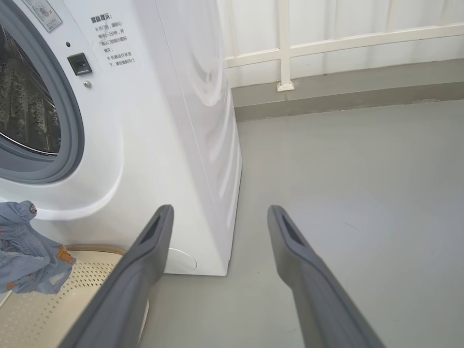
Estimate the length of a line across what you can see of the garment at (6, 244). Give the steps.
Actual size: about 12.2 cm
Endpoints: (6, 290), (7, 202)
Apparent size = sqrt((7 - 6)^2 + (290 - 202)^2) = 88 px
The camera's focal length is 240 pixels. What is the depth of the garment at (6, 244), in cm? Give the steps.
Depth = focal length * actual size / apparent size = 240 * 12.2 / 88 = 33.3 cm
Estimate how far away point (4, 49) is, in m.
0.512
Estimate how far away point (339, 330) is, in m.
0.051
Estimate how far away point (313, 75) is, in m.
1.071
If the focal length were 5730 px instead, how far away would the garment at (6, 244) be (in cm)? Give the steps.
Depth = focal length * actual size / apparent size = 5730 * 12.2 / 88 = 794.4 cm
